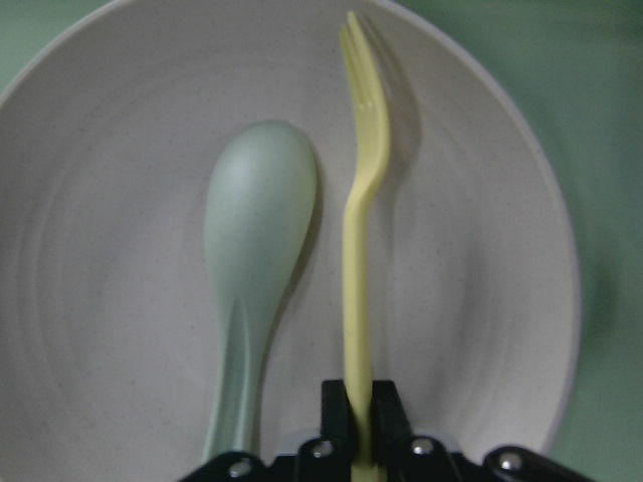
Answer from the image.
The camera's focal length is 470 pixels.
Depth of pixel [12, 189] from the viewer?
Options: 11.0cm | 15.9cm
15.9cm

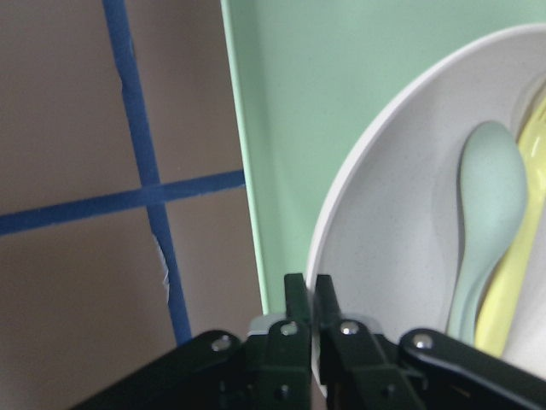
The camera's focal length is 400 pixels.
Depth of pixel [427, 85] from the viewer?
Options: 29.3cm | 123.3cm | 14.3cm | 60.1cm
14.3cm

